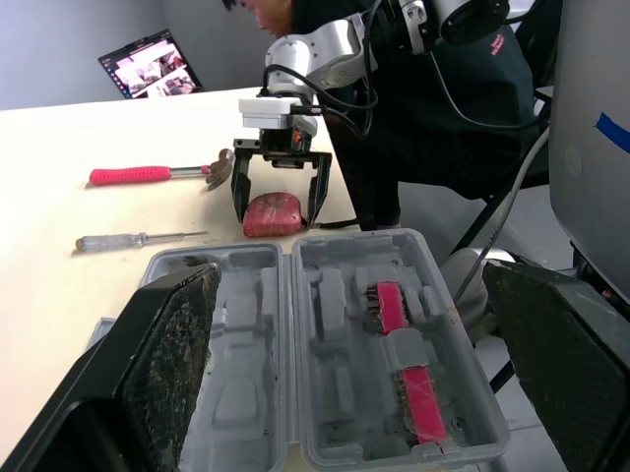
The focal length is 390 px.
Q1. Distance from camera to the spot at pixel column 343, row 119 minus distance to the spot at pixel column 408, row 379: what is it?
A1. By about 14.2 centimetres.

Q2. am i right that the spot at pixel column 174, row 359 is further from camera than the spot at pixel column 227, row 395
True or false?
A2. False.

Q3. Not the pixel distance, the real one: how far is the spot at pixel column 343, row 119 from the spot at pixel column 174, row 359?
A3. It comes to 35.8 centimetres.

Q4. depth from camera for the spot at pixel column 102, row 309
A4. Its depth is about 32.1 centimetres.

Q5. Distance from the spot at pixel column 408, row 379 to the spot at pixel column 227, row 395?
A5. Approximately 12.0 centimetres.

